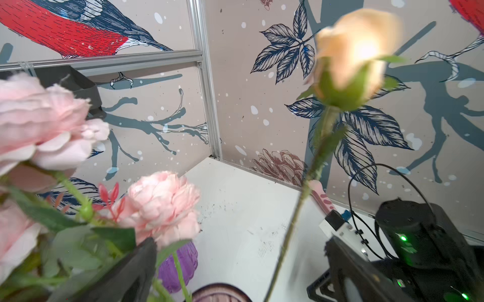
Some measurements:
lateral correction for the purple-blue vase ... left
the pink bloom at (155, 209) distance from fingertips (m) ... 0.078
the purple-blue vase camera distance (m) ... 0.359
Camera frame vertical offset sign from the gripper's centerline for the purple-blue vase ... down
